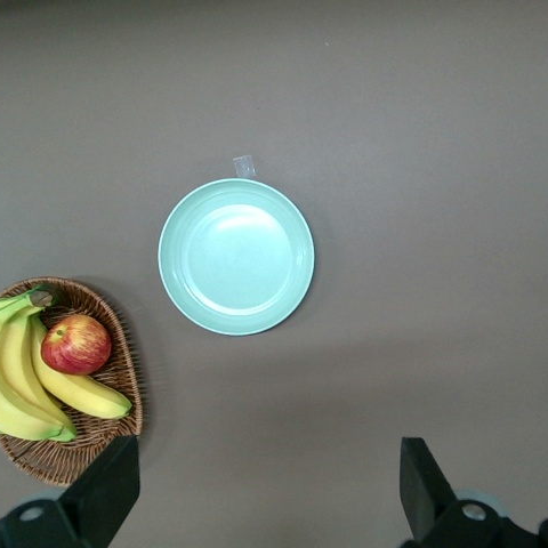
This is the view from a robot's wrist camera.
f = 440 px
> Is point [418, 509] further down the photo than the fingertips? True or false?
true
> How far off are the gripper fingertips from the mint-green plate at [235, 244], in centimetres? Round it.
approx. 43 cm
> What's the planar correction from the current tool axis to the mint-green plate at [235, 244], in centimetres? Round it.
left: 7 cm, up: 7 cm
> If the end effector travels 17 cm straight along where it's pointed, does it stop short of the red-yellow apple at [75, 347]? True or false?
true
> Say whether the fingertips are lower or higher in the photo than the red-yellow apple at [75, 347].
lower
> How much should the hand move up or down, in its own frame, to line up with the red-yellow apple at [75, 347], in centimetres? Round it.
down: 5 cm
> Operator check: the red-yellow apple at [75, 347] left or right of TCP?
left
